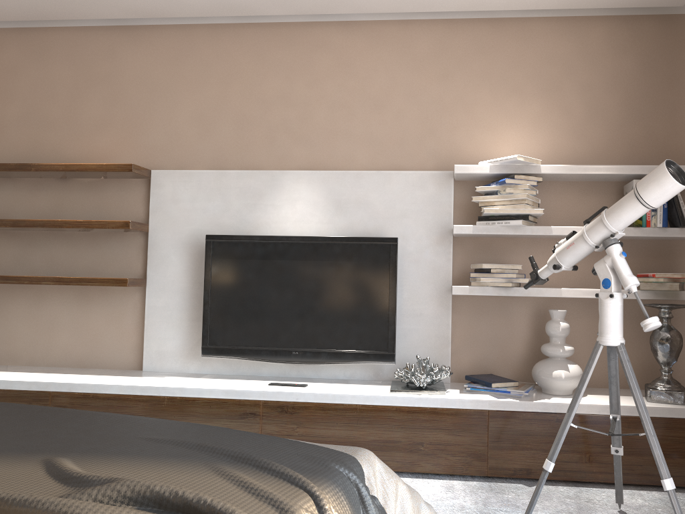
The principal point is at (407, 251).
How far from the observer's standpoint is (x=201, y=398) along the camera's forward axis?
3.02 m

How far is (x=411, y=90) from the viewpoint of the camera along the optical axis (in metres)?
3.45

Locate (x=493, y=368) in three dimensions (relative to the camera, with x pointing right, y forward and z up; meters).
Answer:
(0.49, 3.33, -0.66)

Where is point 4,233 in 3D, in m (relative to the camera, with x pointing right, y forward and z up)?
(-2.50, 3.65, 0.11)

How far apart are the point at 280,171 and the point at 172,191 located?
0.67 meters

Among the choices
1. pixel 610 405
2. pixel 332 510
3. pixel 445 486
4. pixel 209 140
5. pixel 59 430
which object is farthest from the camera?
pixel 209 140

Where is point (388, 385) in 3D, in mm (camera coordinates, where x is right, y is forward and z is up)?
(-100, 3215, -732)

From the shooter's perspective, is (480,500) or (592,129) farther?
(592,129)

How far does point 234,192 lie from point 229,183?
60 millimetres

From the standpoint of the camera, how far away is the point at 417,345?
3.33 meters

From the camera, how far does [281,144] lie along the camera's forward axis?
3512 mm

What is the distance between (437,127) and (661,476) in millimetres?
2167

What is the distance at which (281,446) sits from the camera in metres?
1.25

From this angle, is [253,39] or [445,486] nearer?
[445,486]

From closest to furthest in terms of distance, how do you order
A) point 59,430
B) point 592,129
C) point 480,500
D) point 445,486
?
point 59,430 → point 480,500 → point 445,486 → point 592,129

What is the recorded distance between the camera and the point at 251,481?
102 cm

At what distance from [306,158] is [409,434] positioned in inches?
66.3

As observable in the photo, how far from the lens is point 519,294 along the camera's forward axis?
3.11 metres

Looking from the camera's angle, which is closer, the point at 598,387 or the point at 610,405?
the point at 610,405

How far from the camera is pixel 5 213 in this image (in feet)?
12.0

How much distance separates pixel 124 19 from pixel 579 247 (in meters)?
3.11

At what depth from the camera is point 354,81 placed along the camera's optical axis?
349 centimetres

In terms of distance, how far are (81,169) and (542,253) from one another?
8.78 ft
